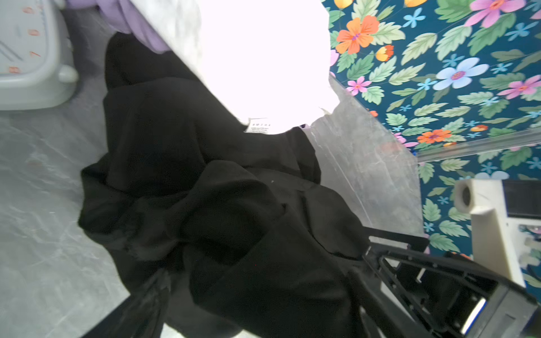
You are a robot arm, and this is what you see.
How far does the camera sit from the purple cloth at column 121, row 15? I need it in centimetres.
18.5cm

